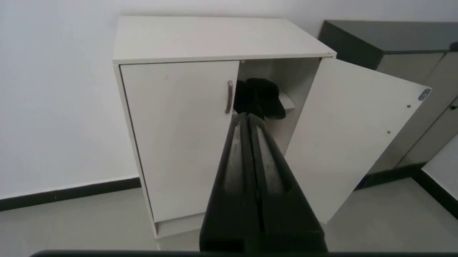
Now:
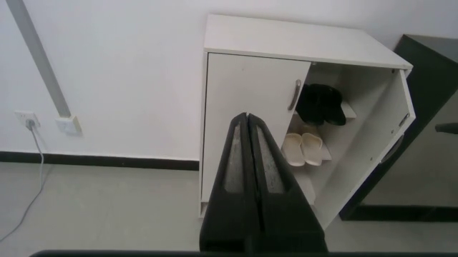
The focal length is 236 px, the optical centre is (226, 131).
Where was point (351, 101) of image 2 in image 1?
[288, 92]
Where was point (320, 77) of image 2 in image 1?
[253, 71]
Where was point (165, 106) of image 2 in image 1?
[93, 125]
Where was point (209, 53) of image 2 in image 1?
[120, 65]
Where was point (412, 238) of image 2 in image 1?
[360, 205]
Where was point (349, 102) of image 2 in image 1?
[286, 93]
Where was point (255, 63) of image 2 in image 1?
[178, 69]
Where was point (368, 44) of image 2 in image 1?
[294, 34]
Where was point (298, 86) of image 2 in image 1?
[230, 87]
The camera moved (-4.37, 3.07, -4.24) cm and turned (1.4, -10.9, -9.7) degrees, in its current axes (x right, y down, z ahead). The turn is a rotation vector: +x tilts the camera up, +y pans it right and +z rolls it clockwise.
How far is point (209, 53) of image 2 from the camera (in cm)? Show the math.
Same point in image 1: (120, 65)
Lens distortion: small
Without the rotation = (120, 65) rotated by (-1.4, 10.9, 9.7) degrees = (182, 63)
Disparity in x = 182 - 209 = -27 px
Pixels from centre = 182 - 226 = -44 px
Depth = (focal length × move right - pixels from centre × move ahead) / disparity = (236 × (-4.37) - (-44) × (-4.24)) / (-27) = (-1031.32 - 186.56) / (-27) = -1217.88 / (-27) = 45.1 cm
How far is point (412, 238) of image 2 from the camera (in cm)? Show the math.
Same point in image 1: (360, 205)
Lens distortion: small
Without the rotation = (360, 205) rotated by (-1.4, 10.9, 9.7) degrees = (411, 251)
Disparity in y = 251 - 238 = 13 px
Pixels from centre = 251 - 131 = 120 px
Depth = (focal length × move down - pixels from centre × move ahead) / disparity = (236 × 3.07 - 120 × (-4.24)) / 13 = (724.52 - (-508.8)) / 13 = 1233.32 / 13 = 94.9 cm
